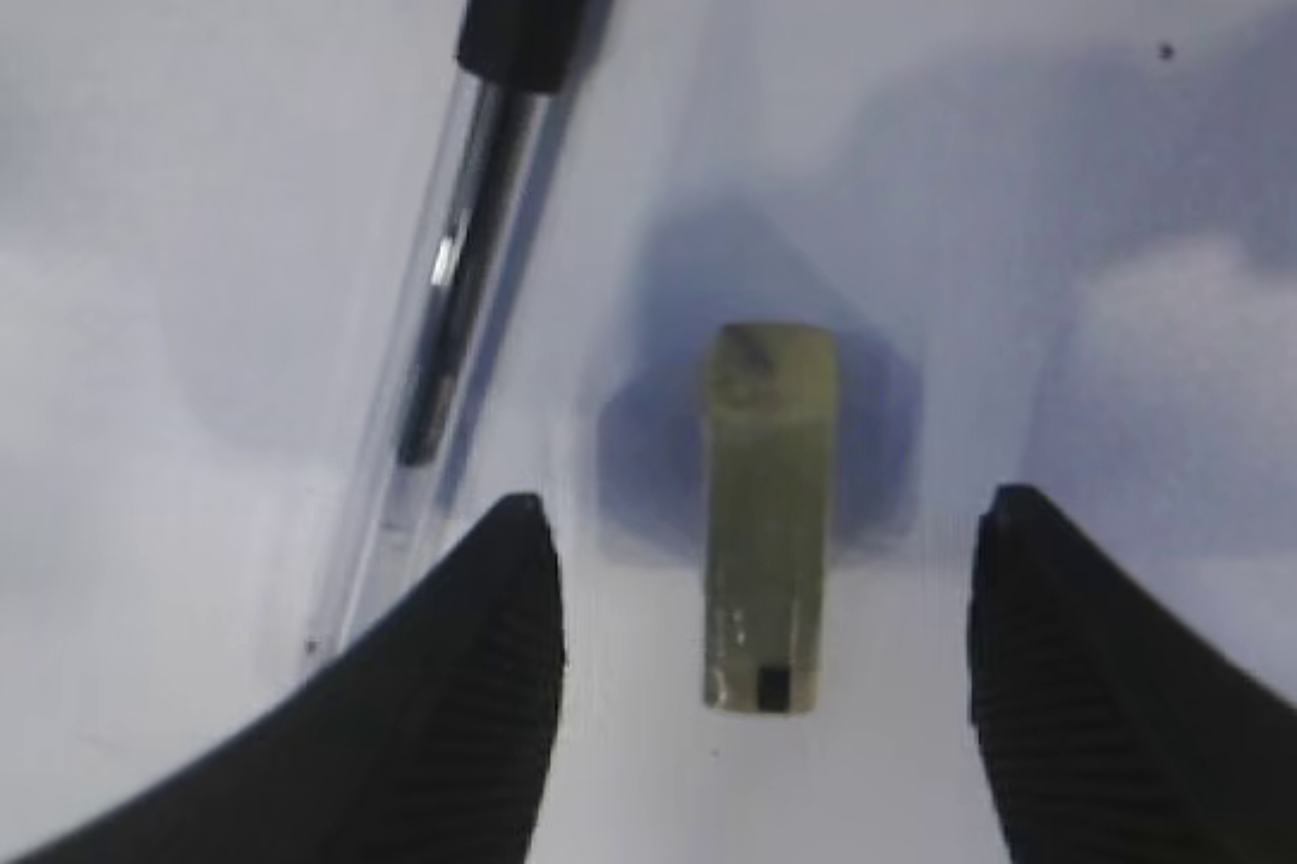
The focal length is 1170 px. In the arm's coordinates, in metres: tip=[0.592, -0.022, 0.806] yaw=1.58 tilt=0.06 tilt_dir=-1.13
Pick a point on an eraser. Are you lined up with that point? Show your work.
Eraser: pixel (766, 510)
Spot straight below the gripper: (758, 524)
Error right in the picture ~ 0.001 m
Error up in the picture ~ 0.009 m
Picture right, in the arm's axes = (cos(yaw), sin(yaw)) = (cos(1.58), sin(1.58)) = (-0.009, 1.000)
Picture up, in the arm's axes = (-sin(yaw), cos(yaw)) = (-1.000, -0.009)
Move = error right * picture right + error up * picture up = 0.001 * (-0.009, 1.000) + 0.009 * (-1.000, -0.009) = (-0.009, 0.001) m
New position = tip + move = (0.592, -0.022) + (-0.009, 0.001) = (0.583, -0.021) m
Length of the move = sqrt((-0.009)**2 + 0.001**2) = 0.009 m
Lined up (within 0.02 m)? 0.009 < 0.02, so yes
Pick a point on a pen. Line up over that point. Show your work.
Pen: pixel (491, 180)
Spot straight below the gripper: (758, 524)
Error right in the picture ~ -0.028 m
Error up in the picture ~ 0.033 m
Picture right, in the arm's axes = (cos(yaw), sin(yaw)) = (cos(1.58), sin(1.58)) = (-0.009, 1.000)
Picture up, in the arm's axes = (-sin(yaw), cos(yaw)) = (-1.000, -0.009)
Move = error right * picture right + error up * picture up = -0.028 * (-0.009, 1.000) + 0.033 * (-1.000, -0.009) = (-0.033, -0.028) m
New position = tip + move = (0.592, -0.022) + (-0.033, -0.028) = (0.559, -0.050) m
Length of the move = sqrt((-0.033)**2 + (-0.028)**2) = 0.043 m
Already lined up (within 0.02 m)? 0.043 >= 0.02, so no
